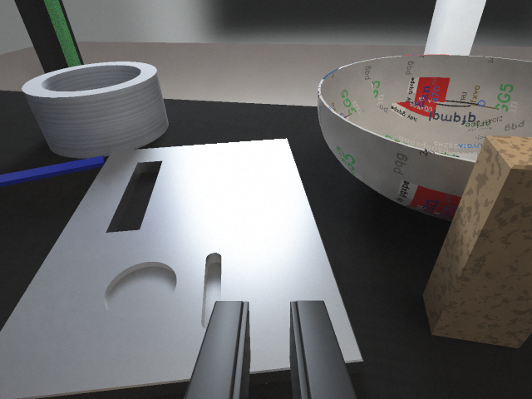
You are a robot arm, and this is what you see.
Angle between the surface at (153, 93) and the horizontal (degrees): 90
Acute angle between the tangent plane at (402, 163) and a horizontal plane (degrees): 86
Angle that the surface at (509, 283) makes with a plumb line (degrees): 0
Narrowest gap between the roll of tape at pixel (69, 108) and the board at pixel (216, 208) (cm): 1.1
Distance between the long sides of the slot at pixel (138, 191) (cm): 1.7
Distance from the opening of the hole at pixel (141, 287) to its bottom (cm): 0.3
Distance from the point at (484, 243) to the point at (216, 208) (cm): 12.7
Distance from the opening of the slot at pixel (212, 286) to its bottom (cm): 0.7
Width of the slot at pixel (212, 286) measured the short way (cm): 0.7
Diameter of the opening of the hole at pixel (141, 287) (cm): 3.0
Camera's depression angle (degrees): 36
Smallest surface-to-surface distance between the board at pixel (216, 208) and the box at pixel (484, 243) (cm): 3.1
